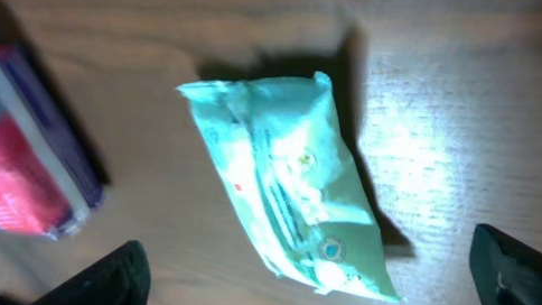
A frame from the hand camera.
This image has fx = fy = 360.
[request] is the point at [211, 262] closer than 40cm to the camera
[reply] yes
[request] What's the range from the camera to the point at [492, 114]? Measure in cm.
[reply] around 12.6cm
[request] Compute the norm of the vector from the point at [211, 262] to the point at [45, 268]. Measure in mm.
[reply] around 316mm
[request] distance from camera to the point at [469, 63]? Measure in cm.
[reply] around 12.0cm
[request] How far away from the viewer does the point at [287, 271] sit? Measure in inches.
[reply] around 7.3in
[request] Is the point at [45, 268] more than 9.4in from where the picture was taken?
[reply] yes
